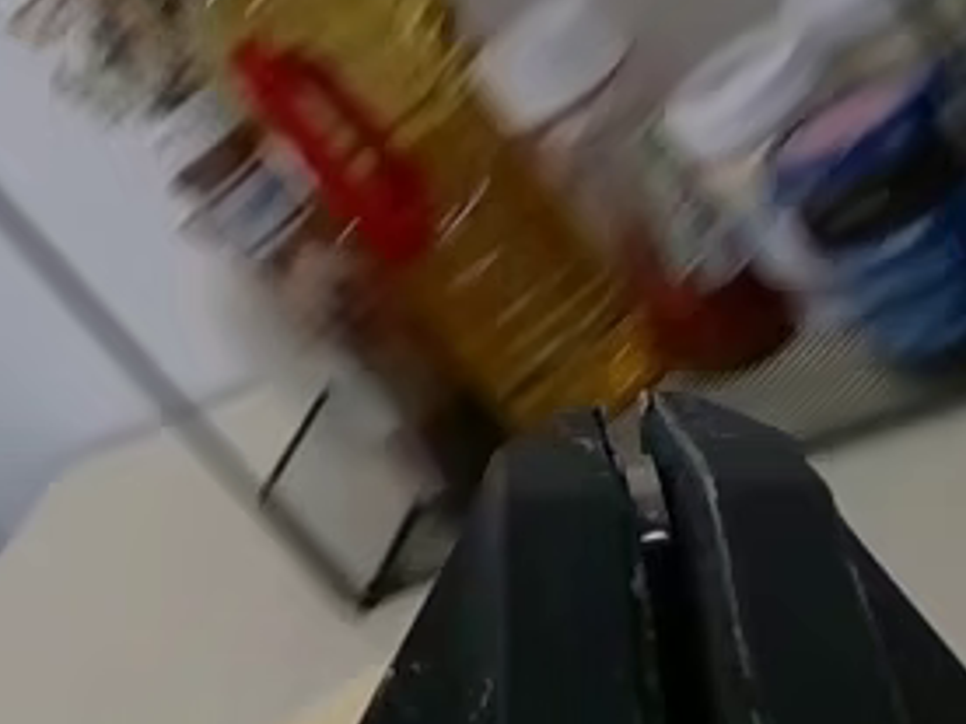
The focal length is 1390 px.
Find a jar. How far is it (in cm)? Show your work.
Position in the image: (554, 78)
Endpoints: (524, 16), (746, 364)
Size in the image = sqrt((746 - 524)^2 + (364 - 16)^2) = 413 px
True size: about 15.0 cm
Distance from the camera = focal length * true size / size in the image = 1390 * 15.0 / 413 = 50.5 cm
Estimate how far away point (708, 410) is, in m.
0.092
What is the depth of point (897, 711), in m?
0.066
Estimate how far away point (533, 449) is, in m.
0.083
